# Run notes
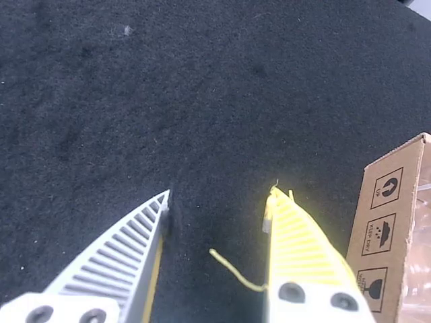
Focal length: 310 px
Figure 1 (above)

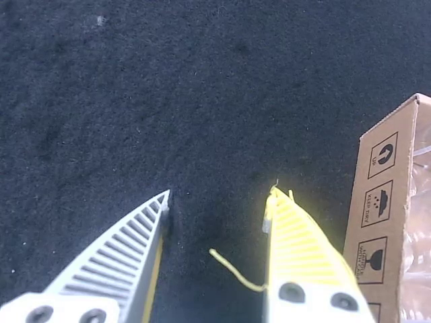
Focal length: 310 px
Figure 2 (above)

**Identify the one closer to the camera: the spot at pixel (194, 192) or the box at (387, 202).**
box at (387, 202)

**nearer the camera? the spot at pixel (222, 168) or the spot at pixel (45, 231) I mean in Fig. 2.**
spot at pixel (45, 231)

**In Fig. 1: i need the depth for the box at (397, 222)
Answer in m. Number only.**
0.164

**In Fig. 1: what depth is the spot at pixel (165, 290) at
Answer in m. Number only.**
0.167

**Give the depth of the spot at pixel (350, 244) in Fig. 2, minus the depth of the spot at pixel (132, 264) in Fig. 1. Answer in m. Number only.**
0.092

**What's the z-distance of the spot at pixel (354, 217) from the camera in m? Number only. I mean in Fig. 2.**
0.185

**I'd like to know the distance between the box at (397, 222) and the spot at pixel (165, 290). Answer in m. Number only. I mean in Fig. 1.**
0.130

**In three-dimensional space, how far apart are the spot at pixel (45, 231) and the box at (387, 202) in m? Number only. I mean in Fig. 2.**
0.179

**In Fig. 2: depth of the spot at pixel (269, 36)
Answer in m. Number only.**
0.249

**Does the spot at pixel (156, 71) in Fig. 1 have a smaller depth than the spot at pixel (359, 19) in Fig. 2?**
yes

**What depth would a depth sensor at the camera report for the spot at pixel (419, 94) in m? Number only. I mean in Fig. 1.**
0.282

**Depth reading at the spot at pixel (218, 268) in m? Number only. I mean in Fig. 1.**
0.178

